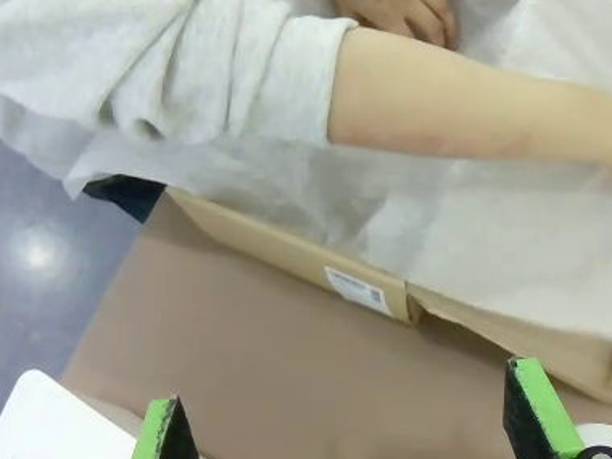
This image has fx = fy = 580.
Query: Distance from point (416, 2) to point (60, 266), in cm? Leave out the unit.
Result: 159.9
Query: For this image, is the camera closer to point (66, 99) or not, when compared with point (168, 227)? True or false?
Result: true
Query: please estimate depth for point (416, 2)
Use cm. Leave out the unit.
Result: 50.8
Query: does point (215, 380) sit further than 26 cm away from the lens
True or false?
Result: true
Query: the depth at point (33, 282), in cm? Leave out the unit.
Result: 179.0
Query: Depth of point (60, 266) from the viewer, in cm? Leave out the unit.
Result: 178.7
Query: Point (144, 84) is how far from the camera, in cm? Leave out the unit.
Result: 31.9
